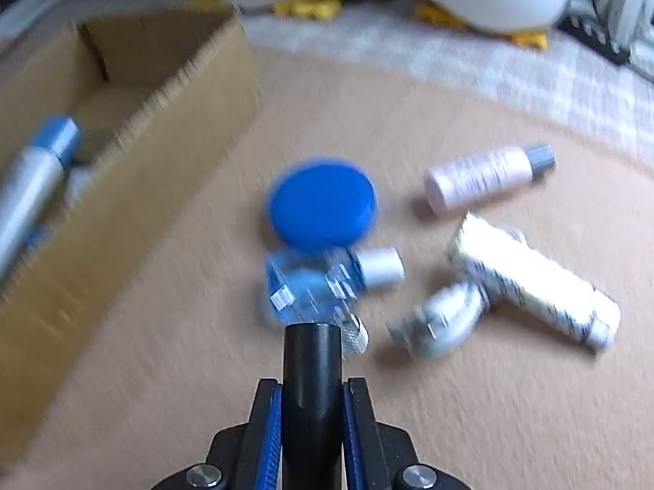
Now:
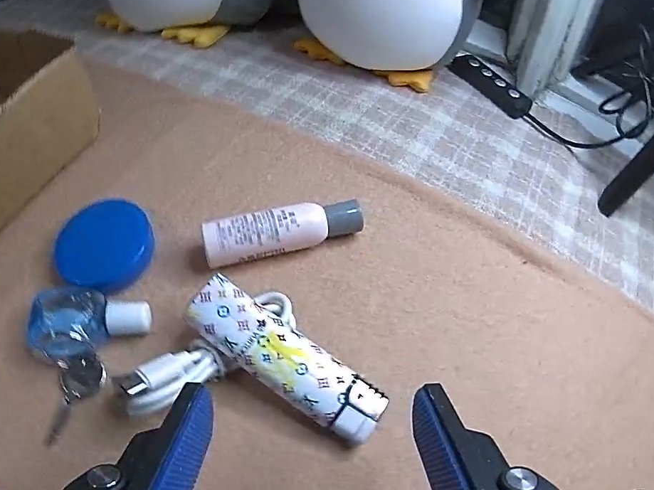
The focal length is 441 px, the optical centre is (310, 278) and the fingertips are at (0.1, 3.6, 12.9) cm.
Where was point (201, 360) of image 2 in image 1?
[472, 298]
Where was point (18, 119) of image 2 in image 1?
[201, 88]
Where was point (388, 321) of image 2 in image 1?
[593, 247]
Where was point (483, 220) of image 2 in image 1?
[632, 157]
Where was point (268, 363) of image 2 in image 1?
[533, 289]
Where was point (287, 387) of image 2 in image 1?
[551, 308]
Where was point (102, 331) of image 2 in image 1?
[358, 287]
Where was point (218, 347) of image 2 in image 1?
[487, 282]
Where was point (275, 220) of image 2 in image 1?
[493, 164]
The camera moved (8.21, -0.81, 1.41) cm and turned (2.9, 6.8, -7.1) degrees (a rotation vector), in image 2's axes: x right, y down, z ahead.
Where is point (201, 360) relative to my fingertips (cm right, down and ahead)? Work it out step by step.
Same point in image 1: (472, 298)
Lens distortion: small
Without the rotation = (472, 298) rotated by (-2.9, -6.8, 7.1) degrees = (411, 335)
Disparity in x = 411 − 201 = 210 px
Pixels from centre = 411 − 310 = 101 px
Depth = (focal length × move right − pixels from centre × move ahead) ÷ disparity = (441 × 8.21 − 101 × 1.41) ÷ 210 = (3620.61 − 142.41) ÷ 210 = 3478.2 ÷ 210 = 16.6 cm
Right of the camera = (x − centre x) × depth ÷ focal length = (201 − 310) × 16.6 ÷ 441 = -4.1 cm
Down from the camera = (y − centre y) × depth ÷ focal length = (360 − 278) × 16.6 ÷ 441 = 3.1 cm
Offset = (right, down, depth) − fingertips = (-4.1, 3.1, 16.6) − (0.1, 3.6, 12.9) = (-4.2, -0.5, 3.7) cm
Would closing now pinch that exact spot? no
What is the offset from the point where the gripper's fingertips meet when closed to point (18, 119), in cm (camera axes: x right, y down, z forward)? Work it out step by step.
Same point in image 1: (201, 88)
Lens distortion: too large to triangulate
Depth by eye ≈ 17.4 cm
Right of the camera ≈ -14.6 cm
Down from the camera ≈ -7.9 cm
Offset = (right, down, depth) − fingertips = (-14.6, -7.9, 17.4) − (0.1, 3.6, 12.9) = (-14.7, -11.5, 4.5) cm
Would closing now pinch that exact spot? no
